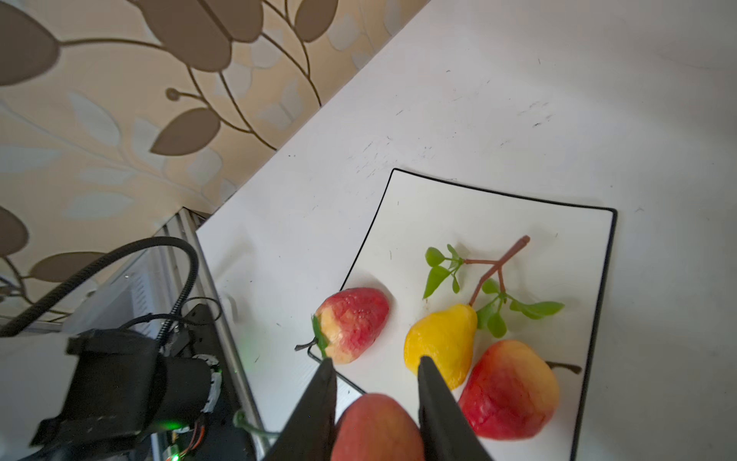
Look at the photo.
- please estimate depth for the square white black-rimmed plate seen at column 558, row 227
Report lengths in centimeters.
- Depth: 23.8 centimeters.
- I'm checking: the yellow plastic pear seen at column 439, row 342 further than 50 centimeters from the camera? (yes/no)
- No
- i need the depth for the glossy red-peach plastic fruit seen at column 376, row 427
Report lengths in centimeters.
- 7.2 centimeters.
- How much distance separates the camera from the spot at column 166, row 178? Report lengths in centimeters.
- Estimated at 44.2 centimeters.
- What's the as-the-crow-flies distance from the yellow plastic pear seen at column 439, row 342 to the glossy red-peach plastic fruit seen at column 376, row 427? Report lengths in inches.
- Straight line: 5.1 inches.
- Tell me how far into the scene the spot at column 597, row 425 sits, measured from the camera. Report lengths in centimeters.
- 18.3 centimeters.
